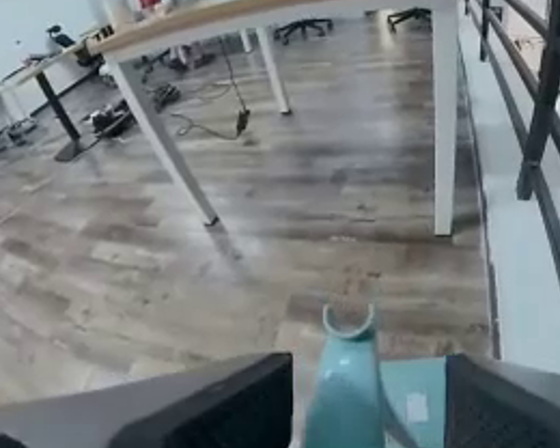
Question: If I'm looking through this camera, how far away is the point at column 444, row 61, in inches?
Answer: approx. 22.2 inches

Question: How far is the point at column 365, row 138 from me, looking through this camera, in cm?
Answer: approx. 147.1 centimetres

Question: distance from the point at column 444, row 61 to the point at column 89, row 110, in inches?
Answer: approx. 156.8 inches

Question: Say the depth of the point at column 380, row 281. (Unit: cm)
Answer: approx. 93.1 centimetres

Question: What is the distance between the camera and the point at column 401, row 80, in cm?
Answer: approx. 180.9 centimetres

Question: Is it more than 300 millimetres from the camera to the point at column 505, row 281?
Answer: yes

